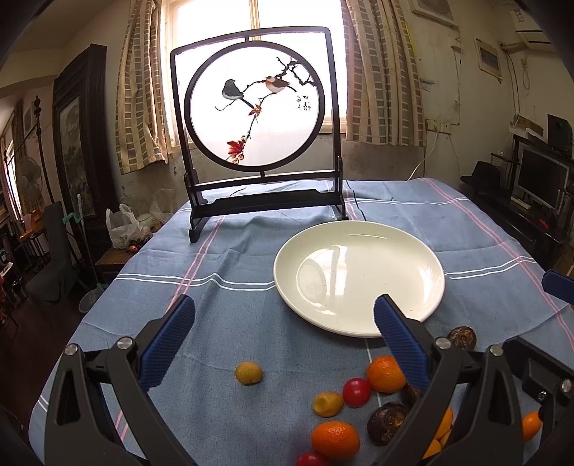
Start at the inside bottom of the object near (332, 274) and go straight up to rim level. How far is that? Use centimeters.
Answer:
3 cm
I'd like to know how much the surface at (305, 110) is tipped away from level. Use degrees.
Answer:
88 degrees
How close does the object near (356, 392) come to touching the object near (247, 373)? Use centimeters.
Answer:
8 cm
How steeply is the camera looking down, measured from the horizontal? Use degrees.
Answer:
30 degrees
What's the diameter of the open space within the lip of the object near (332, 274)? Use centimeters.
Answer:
24 cm
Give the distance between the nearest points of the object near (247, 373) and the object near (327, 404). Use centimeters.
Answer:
6 cm
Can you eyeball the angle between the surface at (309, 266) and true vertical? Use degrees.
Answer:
85 degrees
